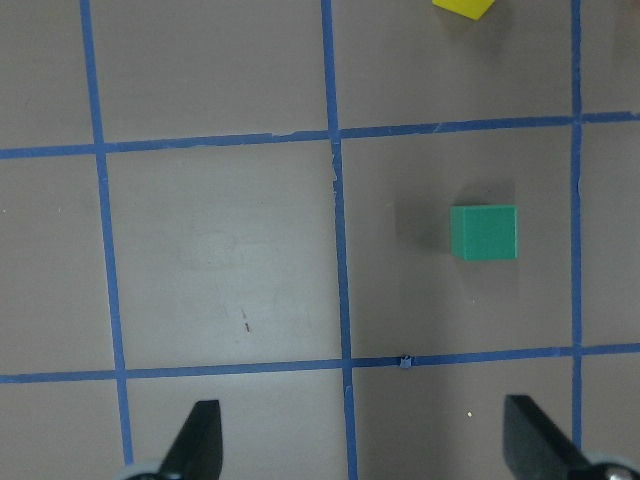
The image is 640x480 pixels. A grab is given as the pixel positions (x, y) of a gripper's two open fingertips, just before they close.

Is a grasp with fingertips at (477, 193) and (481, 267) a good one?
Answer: Yes

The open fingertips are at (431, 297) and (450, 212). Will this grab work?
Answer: No

